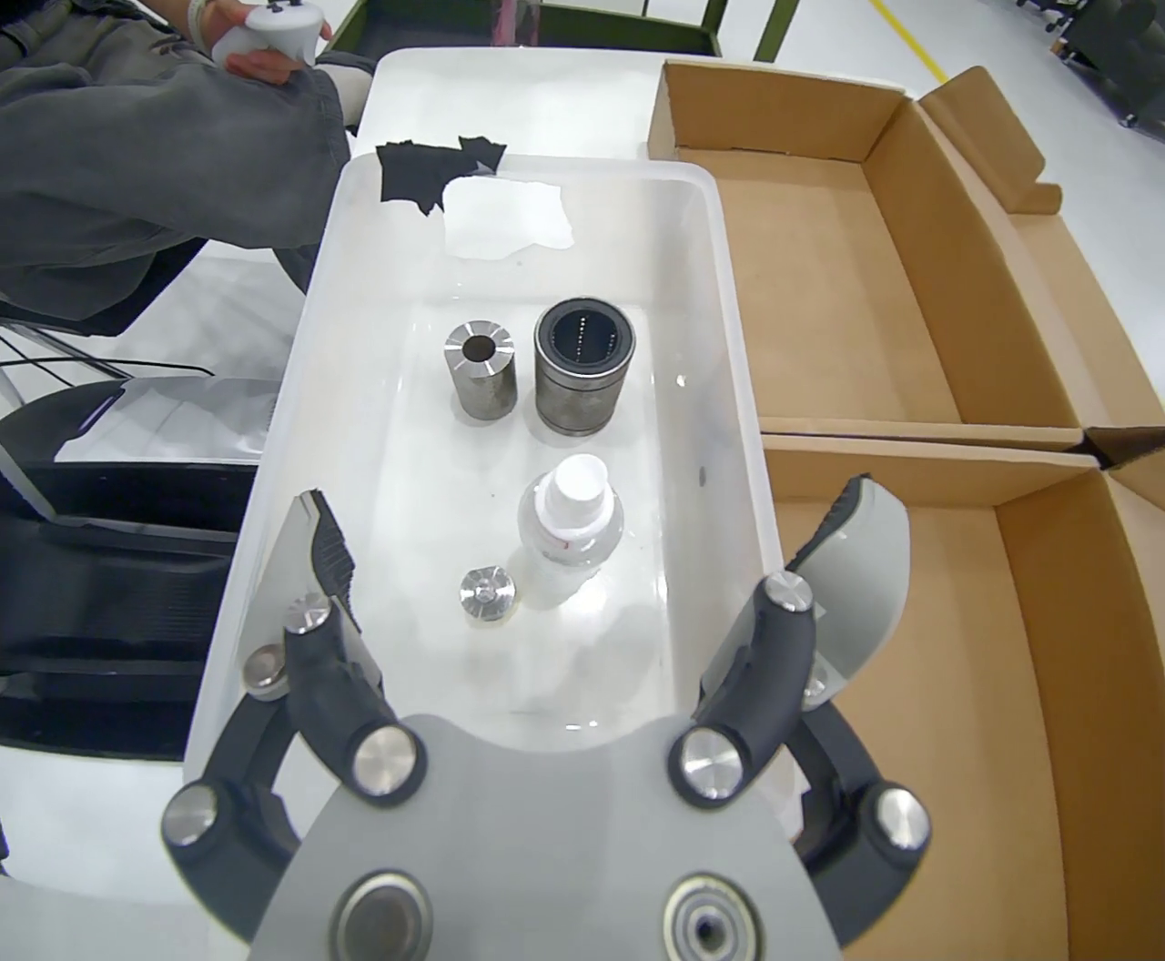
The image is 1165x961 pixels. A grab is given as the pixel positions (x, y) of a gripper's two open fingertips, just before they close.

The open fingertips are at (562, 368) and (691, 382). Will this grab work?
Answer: No

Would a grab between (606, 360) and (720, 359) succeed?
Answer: No

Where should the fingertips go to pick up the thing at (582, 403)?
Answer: [[518, 359], [643, 376]]

